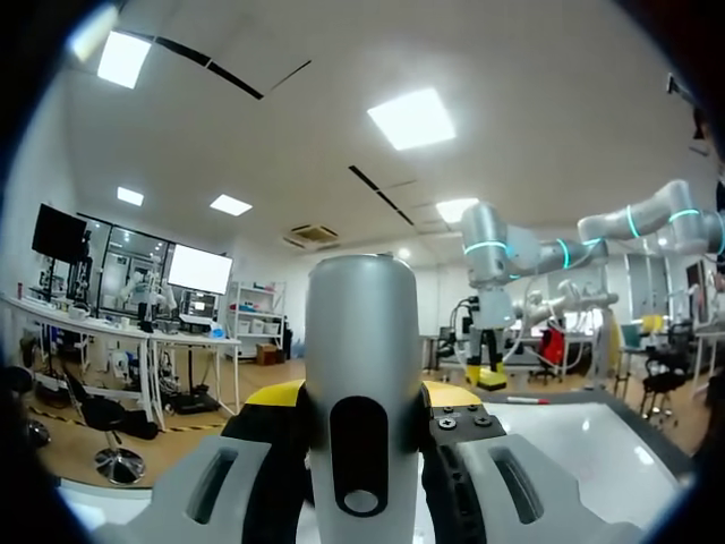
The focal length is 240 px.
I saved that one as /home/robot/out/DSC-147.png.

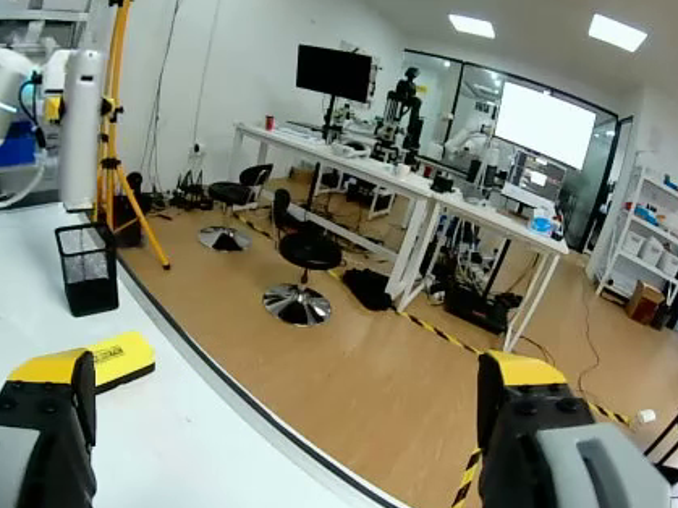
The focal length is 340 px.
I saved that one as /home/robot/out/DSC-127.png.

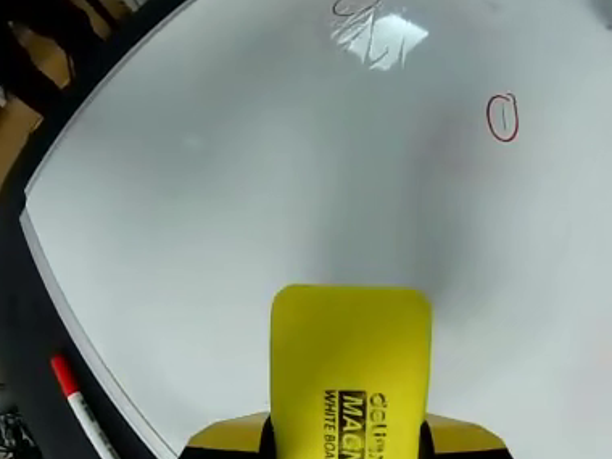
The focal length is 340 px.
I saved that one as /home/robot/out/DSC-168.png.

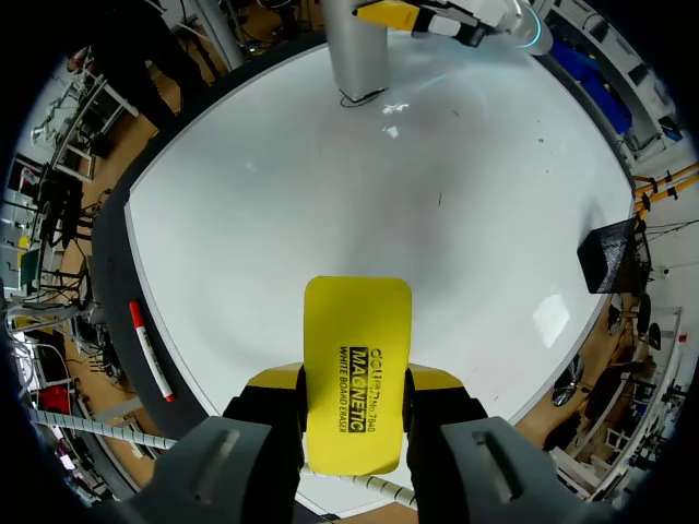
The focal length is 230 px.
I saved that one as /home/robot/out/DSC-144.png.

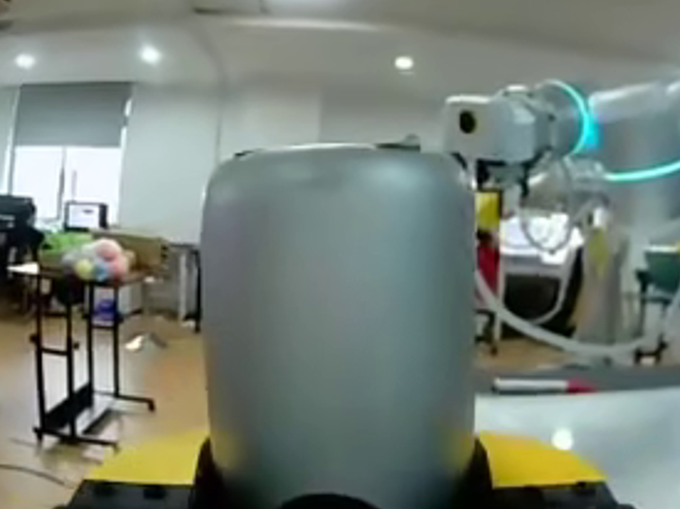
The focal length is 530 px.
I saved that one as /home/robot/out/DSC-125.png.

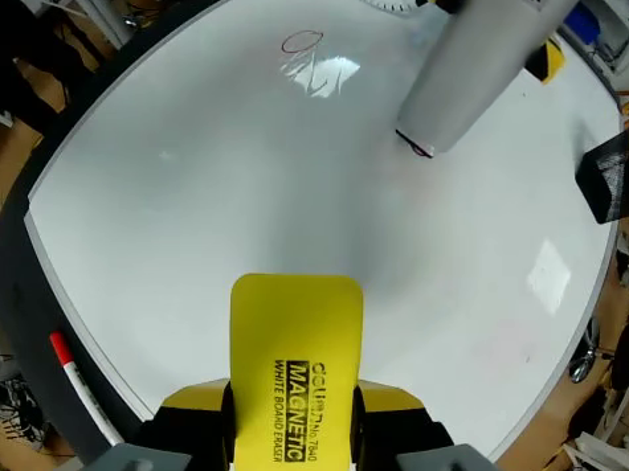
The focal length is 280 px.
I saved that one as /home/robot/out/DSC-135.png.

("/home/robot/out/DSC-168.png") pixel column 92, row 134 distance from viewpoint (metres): 0.3
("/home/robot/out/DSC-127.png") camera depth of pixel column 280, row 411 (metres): 1.2
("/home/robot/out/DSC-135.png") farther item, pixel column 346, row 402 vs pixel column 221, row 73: pixel column 221, row 73
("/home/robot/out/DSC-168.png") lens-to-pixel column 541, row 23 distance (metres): 0.2
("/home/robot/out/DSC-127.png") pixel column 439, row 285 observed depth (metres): 2.4
